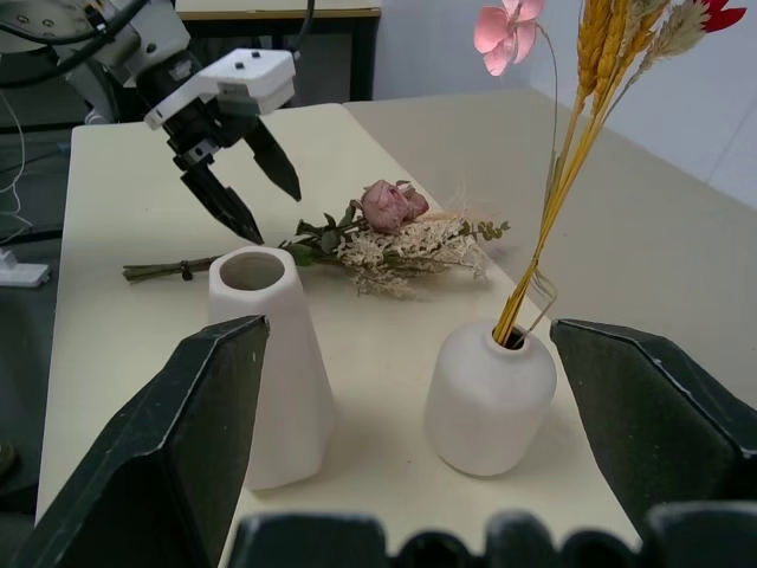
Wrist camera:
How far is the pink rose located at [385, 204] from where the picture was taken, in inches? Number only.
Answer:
15.5
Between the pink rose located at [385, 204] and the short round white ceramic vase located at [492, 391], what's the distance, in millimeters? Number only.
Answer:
195
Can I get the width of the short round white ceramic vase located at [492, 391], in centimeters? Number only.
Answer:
6.8
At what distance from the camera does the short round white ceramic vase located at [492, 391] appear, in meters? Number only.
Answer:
0.256
